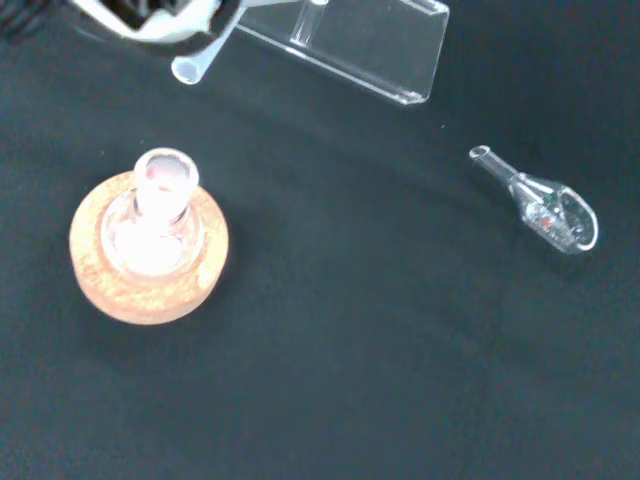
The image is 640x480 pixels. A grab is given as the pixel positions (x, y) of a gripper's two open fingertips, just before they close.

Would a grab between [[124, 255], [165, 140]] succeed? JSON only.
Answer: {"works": true}

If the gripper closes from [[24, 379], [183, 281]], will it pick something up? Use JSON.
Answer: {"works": false, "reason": "finger_hits_object"}

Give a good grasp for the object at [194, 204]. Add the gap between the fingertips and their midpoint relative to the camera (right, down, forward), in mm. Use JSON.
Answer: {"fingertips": [[60, 253], [226, 165]], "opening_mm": 90, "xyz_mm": [-83, -17, 294]}

